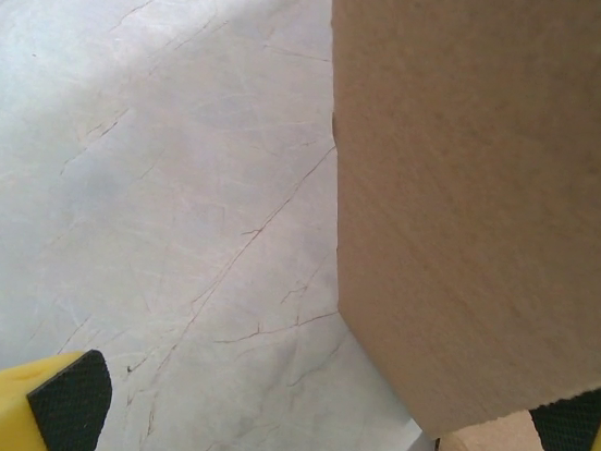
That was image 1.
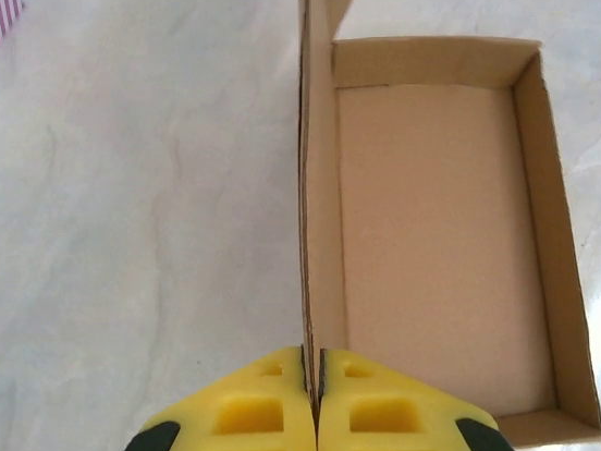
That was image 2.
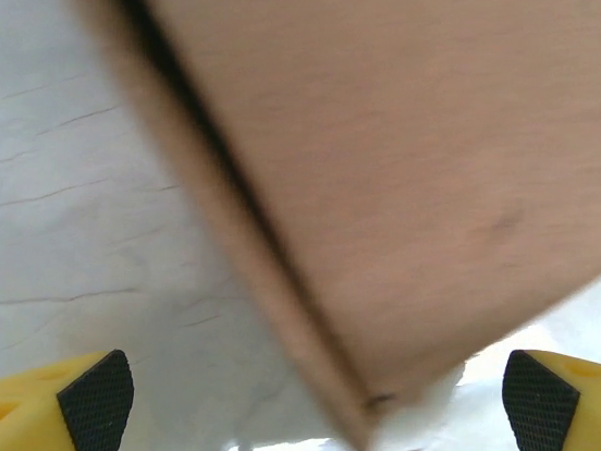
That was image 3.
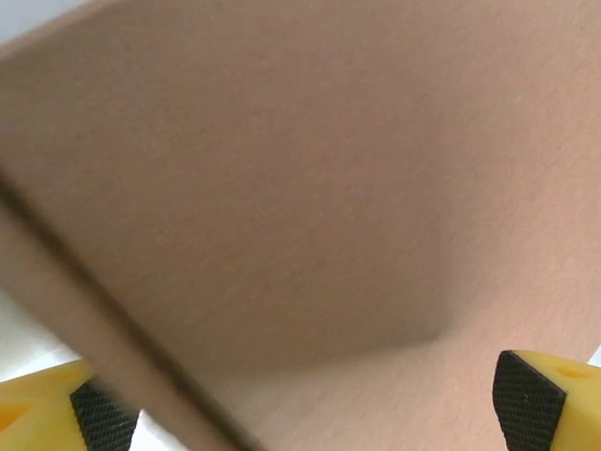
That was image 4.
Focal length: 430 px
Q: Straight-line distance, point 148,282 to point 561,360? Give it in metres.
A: Around 0.078 metres.
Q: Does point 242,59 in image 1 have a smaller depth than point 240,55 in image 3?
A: No.
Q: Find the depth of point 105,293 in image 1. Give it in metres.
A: Around 0.162 metres.
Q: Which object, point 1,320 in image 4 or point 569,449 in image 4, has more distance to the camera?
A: Point 1,320 in image 4.
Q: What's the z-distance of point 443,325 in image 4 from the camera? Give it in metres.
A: Around 0.105 metres.
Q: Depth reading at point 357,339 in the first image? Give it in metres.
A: Around 0.157 metres.
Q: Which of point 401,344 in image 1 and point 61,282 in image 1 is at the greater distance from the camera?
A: Point 61,282 in image 1.
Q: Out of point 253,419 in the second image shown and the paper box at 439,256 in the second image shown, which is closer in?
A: Point 253,419 in the second image shown.
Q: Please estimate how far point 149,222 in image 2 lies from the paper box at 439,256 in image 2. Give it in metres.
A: Around 0.254 metres.
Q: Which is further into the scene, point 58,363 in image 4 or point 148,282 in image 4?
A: Point 58,363 in image 4.
